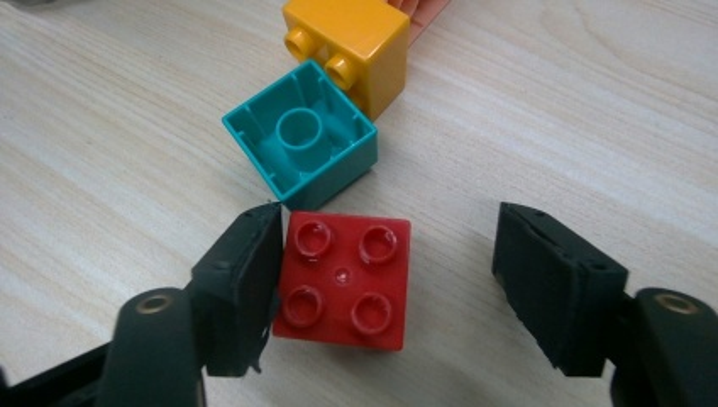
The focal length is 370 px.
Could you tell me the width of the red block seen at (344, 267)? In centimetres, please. 2.8 cm
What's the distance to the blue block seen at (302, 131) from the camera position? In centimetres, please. 10.6 cm
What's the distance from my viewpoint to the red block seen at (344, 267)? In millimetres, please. 83 mm
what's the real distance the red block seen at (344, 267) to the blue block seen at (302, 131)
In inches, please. 1.7 in
